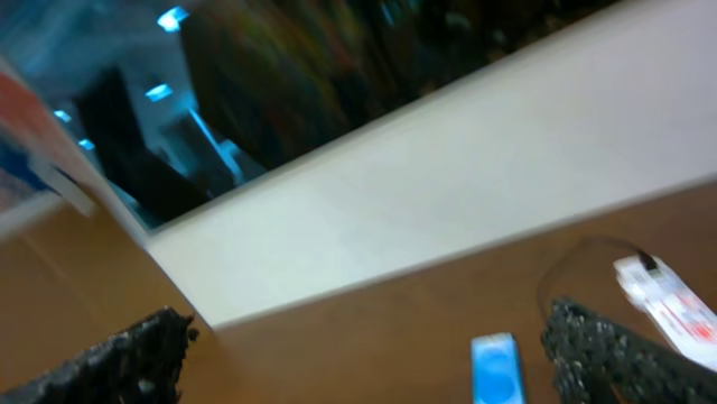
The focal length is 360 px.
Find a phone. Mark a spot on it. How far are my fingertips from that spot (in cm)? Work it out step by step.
Where the fingertips would meet: at (354, 334), depth ≈ 9.5 cm
Phone: at (494, 348), depth ≈ 61.0 cm
Forward = object depth - fingertip depth = 61.0 - 9.5 = 51.5 cm
Right of the fingertips ≈ 23.6 cm
Down from the fingertips ≈ 21.5 cm
Distance = √(forward² + right² + down²) = √(51.5² + 23.6² + 21.5²) = 60.6 cm
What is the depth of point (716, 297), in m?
0.509
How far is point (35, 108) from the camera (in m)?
0.991
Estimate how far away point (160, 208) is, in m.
1.112
